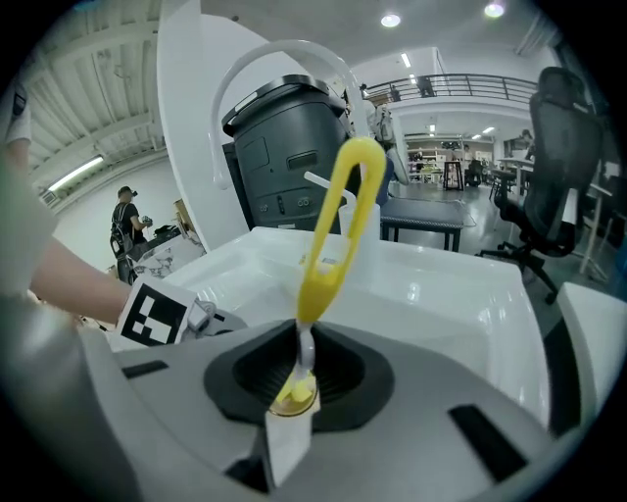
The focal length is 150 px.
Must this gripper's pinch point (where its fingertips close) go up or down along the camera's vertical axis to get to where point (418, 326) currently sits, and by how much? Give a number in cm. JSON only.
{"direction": "down", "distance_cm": 5.0}

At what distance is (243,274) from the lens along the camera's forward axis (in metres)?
0.409

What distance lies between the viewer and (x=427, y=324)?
5.80 inches

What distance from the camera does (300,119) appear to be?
1.436 feet

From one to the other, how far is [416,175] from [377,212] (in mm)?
5881

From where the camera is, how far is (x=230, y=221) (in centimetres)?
70.7

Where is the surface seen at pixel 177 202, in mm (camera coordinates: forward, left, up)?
(1218, 1358, 496)

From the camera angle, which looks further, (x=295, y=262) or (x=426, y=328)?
(x=295, y=262)

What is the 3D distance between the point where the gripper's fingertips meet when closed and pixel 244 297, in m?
0.271

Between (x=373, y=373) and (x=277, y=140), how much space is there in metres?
0.676

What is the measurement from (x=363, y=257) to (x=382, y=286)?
0.176 feet

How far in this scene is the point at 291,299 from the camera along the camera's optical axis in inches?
13.84

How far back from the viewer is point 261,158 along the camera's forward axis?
574 mm

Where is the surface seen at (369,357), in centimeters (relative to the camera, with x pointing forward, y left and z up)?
(5.6, -2.9, -5.0)

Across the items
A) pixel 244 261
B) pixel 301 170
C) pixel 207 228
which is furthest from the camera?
pixel 207 228

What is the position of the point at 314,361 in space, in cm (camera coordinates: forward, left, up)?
(9.0, -0.5, -7.9)

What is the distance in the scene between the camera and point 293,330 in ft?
0.309

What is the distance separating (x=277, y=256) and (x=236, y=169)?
780mm

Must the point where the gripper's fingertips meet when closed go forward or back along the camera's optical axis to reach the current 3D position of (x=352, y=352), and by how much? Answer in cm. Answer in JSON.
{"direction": "back", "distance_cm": 4.4}

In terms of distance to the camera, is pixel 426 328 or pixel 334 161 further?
pixel 334 161

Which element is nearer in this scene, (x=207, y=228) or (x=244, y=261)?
(x=244, y=261)

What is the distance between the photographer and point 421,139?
137.28 inches

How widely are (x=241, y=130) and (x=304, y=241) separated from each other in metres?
0.642

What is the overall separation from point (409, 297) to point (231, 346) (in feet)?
0.680

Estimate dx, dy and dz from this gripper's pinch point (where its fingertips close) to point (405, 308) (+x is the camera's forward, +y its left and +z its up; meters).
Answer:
(0.061, -0.136, -0.025)

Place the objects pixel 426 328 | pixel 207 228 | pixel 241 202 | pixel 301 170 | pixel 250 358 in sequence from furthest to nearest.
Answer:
1. pixel 241 202
2. pixel 207 228
3. pixel 301 170
4. pixel 426 328
5. pixel 250 358

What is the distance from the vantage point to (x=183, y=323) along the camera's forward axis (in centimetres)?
11.6
